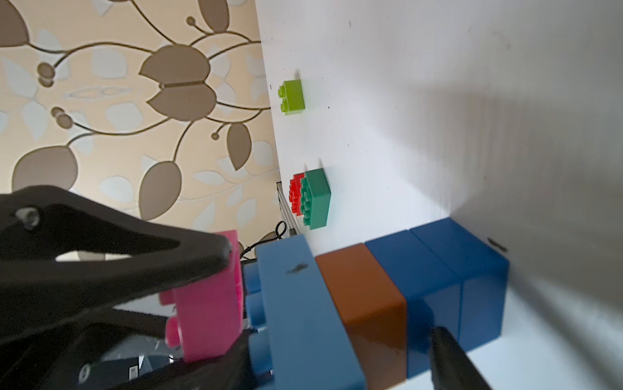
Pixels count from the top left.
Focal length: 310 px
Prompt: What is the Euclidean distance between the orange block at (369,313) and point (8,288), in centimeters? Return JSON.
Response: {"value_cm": 9.7}

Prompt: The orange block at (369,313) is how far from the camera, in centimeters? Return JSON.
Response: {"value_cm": 7.9}

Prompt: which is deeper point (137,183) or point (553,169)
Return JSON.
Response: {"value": "point (137,183)"}

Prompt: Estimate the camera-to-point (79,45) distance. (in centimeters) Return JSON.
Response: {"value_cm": 68.1}

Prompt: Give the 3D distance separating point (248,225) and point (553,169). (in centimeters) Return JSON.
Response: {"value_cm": 91.0}

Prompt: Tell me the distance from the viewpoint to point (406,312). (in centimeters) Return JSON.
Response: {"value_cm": 8.2}

